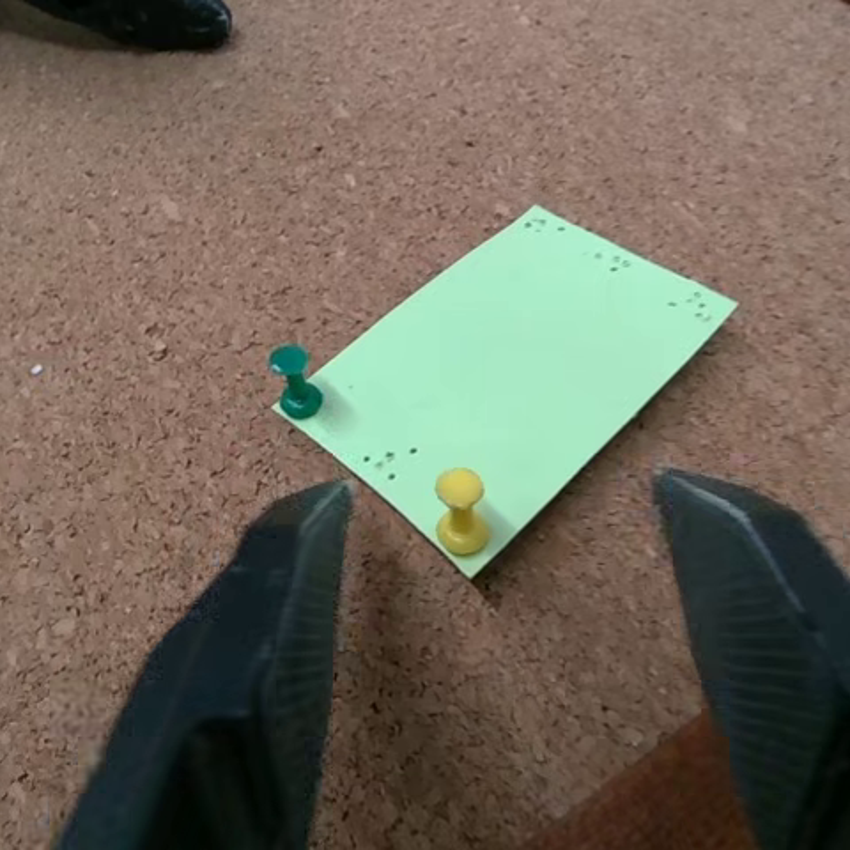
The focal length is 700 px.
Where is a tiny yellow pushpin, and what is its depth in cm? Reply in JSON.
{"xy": [464, 532], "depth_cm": 11.0}
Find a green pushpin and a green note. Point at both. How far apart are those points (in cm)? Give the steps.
Green pushpin: at (301, 397), depth ≈ 12.5 cm
Green note: at (514, 363), depth ≈ 13.2 cm
Offset across the image ≈ 3.9 cm
Depth offset = 13.2 − 12.5 = 0.7 cm
Straight-line distance = √(offset across the image² + depth offset²) = √(3.9² + 0.7²) = 4.0 cm
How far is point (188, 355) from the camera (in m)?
0.14
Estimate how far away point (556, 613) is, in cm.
10.9
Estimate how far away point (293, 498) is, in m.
0.10
